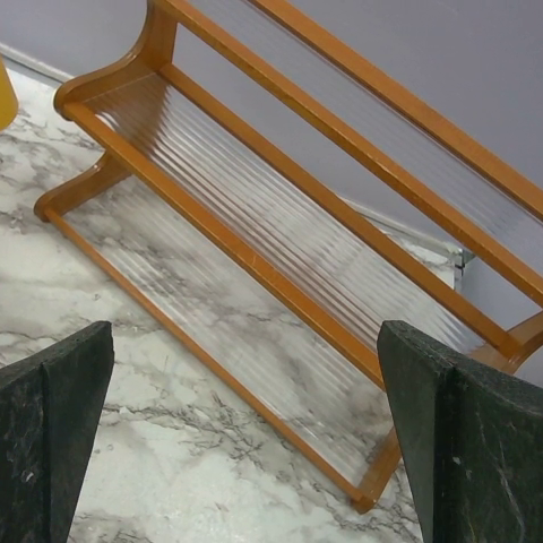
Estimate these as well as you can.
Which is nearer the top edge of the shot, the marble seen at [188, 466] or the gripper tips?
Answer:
The gripper tips are closer to the top edge than the marble seen at [188, 466].
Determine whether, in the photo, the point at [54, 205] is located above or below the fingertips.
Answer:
The point at [54, 205] appears above the fingertips in the photo.
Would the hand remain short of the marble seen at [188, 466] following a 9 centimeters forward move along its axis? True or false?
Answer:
false
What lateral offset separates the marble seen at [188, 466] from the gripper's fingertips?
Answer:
Roughly 71 millimeters to the left for the marble seen at [188, 466].
